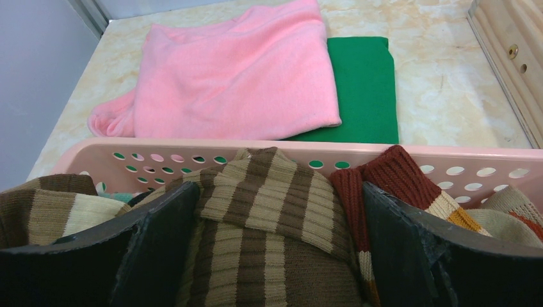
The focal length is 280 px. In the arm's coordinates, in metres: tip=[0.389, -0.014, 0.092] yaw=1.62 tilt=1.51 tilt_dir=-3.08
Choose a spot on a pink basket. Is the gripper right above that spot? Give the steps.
Pink basket: at (365, 155)
Spot straight below the gripper: (276, 189)
Error right in the picture: about 0.049 m
Error up in the picture: about 0.014 m
Picture right, in the arm's axes = (cos(yaw), sin(yaw)) = (cos(1.62), sin(1.62)) = (-0.049, 0.999)
Picture up, in the arm's axes = (-sin(yaw), cos(yaw)) = (-0.999, -0.049)
Move = error right * picture right + error up * picture up = 0.049 * (-0.049, 0.999) + 0.014 * (-0.999, -0.049) = (-0.016, 0.048) m
Goal = tip + move = (0.389, -0.014) + (-0.016, 0.048) = (0.373, 0.034) m
Distance to move = sqrt((-0.016)^2 + 0.048^2) = 0.051 m
Lined up (within 0.02 m)? 0.051 >= 0.02, so no
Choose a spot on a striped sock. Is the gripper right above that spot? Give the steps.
Striped sock: at (269, 217)
Spot straight below the gripper: (276, 189)
Error right in the picture: about 0.001 m
Error up in the picture: about -0.025 m
Picture right, in the arm's axes = (cos(yaw), sin(yaw)) = (cos(1.62), sin(1.62)) = (-0.049, 0.999)
Picture up, in the arm's axes = (-sin(yaw), cos(yaw)) = (-0.999, -0.049)
Move = error right * picture right + error up * picture up = 0.001 * (-0.049, 0.999) + (-0.025) * (-0.999, -0.049) = (0.025, 0.002) m
Goal = tip + move = (0.389, -0.014) + (0.025, 0.002) = (0.414, -0.012) m
Distance to move = sqrt(0.025^2 + 0.002^2) = 0.025 m
Lined up (within 0.02 m)? 0.025 >= 0.02, so no
